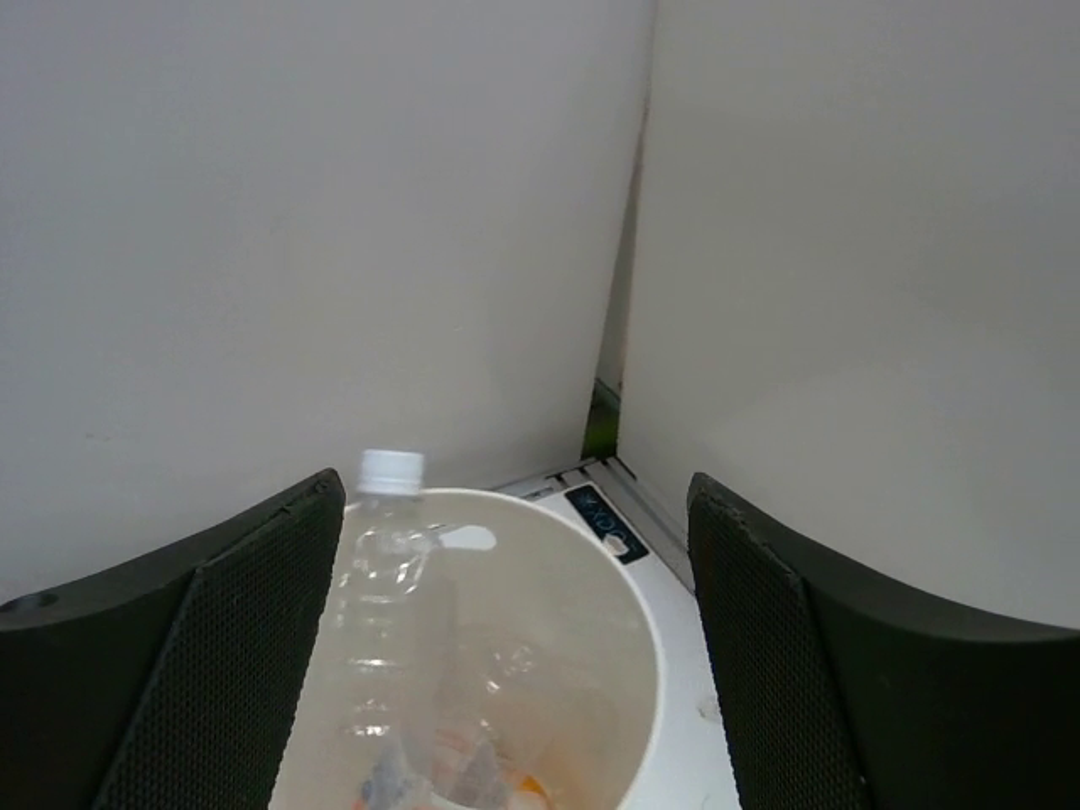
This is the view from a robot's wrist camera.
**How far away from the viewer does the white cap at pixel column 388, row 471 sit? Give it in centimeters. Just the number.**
31.9

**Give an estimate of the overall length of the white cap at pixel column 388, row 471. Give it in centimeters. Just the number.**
3.0

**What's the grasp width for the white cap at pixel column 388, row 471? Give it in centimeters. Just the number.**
2.2

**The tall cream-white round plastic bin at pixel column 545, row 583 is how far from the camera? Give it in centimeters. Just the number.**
33.9

